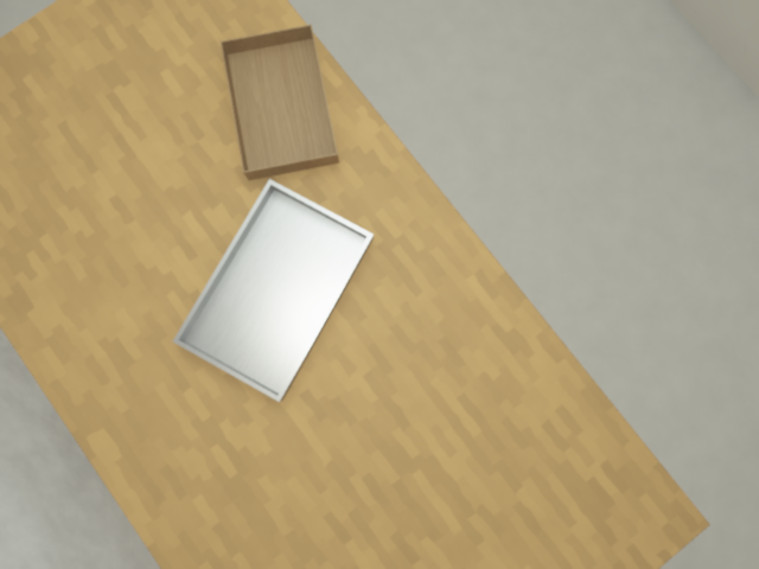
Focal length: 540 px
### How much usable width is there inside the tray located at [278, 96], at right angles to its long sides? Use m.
~0.132 m.

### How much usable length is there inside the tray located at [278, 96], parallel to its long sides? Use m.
~0.200 m.

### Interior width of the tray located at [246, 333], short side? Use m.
~0.155 m.

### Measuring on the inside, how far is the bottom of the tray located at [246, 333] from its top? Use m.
~0.025 m.

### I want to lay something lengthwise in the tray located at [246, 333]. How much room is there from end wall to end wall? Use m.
~0.248 m.

